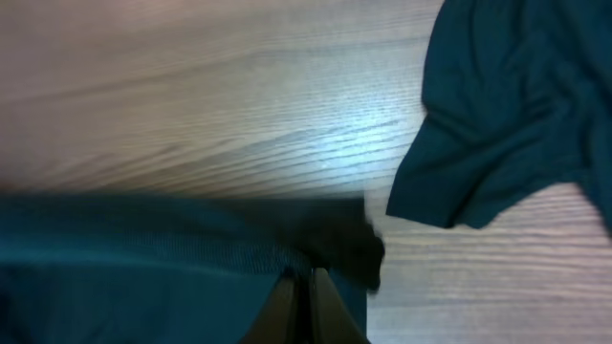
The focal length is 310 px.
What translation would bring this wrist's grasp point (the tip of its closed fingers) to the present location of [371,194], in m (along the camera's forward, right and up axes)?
(0.240, 0.074, 0.009)

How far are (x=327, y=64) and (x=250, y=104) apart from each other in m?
0.099

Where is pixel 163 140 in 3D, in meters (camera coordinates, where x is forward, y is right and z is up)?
(0.384, -0.174, 0.037)

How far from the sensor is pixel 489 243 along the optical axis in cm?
31.2

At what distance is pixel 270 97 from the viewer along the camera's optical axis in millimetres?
357

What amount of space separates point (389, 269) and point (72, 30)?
0.505 metres

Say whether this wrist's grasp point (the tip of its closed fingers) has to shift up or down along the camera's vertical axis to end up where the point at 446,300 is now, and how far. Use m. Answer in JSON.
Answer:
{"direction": "down", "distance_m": 0.100}

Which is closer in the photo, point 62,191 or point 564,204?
point 564,204

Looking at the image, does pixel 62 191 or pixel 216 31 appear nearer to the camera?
pixel 216 31

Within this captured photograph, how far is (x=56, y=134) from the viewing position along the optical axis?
0.416 m

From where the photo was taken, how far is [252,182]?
0.361 metres

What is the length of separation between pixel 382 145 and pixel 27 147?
1.563 feet

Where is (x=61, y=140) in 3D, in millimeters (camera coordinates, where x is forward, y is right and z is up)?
(414, -325, 40)

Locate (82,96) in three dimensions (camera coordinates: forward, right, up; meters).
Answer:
(0.408, -0.293, 0.099)

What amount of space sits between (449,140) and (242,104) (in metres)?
0.231

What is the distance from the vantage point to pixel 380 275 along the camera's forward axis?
33.2 centimetres

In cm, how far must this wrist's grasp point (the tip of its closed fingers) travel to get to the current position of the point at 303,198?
25.4

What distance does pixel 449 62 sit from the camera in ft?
1.013

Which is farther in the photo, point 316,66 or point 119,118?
point 119,118

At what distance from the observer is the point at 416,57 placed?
326 mm

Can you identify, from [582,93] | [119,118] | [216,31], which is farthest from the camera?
[119,118]

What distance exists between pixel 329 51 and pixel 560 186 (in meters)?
0.271

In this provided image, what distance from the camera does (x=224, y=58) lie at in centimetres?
36.9

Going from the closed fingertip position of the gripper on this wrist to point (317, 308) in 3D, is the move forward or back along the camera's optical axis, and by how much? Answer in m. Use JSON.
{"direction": "back", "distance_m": 0.028}

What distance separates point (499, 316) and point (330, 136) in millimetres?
252

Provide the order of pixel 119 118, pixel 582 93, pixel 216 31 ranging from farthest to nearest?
1. pixel 119 118
2. pixel 216 31
3. pixel 582 93

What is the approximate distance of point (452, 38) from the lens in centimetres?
30.9
